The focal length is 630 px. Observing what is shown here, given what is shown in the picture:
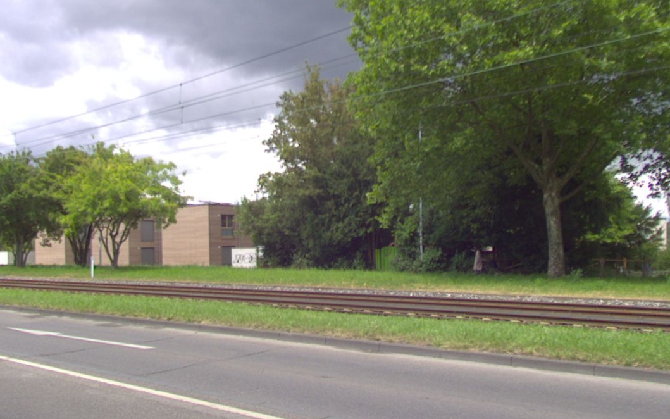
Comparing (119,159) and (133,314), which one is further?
(119,159)

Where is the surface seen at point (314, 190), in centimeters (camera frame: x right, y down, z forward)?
(-127, -111, 3756)

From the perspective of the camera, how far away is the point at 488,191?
30315mm

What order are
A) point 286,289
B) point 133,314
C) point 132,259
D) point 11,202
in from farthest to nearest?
1. point 132,259
2. point 11,202
3. point 286,289
4. point 133,314

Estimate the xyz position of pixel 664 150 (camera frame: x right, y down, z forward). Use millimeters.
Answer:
(9823, -1668, 20127)

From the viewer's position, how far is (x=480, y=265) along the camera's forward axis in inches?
1198

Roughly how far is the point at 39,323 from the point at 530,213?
24019mm

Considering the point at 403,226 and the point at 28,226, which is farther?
the point at 28,226

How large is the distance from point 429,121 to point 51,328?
14690 mm

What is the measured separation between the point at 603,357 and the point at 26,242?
1998 inches

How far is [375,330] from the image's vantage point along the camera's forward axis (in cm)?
1007

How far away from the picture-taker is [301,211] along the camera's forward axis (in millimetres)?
41115

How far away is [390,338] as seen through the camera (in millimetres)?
9612

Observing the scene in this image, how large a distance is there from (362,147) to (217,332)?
24771 millimetres

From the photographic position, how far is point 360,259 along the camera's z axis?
37.3 meters

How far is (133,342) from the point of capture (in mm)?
10484

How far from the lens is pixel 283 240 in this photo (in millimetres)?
41192

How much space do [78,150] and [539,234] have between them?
1200 inches

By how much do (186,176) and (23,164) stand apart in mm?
14235

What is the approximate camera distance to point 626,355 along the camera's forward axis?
7930mm

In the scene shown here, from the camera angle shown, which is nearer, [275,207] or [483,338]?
[483,338]

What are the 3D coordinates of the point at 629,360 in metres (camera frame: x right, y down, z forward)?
(3.50, 1.76, 7.84)

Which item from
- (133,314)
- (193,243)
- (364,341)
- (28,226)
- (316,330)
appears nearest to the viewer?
(364,341)
